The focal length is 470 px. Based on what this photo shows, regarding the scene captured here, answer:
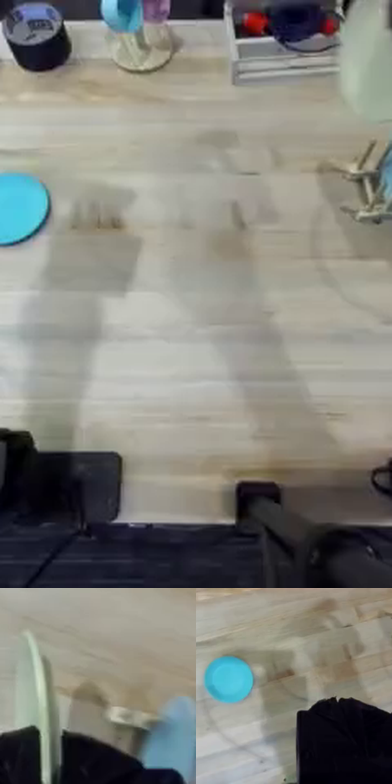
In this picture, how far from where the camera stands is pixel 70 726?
0.47 meters

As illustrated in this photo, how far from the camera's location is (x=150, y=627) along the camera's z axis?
0.49 m

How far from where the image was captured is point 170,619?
488 mm

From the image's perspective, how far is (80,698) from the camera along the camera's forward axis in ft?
1.55

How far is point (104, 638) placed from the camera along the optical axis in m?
0.48

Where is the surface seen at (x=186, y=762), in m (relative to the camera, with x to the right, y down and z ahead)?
(0.066, 0.058, 0.363)

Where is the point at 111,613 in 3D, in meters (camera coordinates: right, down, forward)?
(0.012, -0.074, 0.485)

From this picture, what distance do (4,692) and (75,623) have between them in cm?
10.1

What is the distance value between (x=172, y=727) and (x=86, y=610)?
0.506 ft

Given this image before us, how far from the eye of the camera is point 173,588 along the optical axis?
0.49m

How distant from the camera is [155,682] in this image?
478mm

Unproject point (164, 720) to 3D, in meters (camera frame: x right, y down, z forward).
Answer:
(0.058, 0.031, 0.430)

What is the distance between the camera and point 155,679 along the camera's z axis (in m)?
0.48

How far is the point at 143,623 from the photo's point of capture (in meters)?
0.49
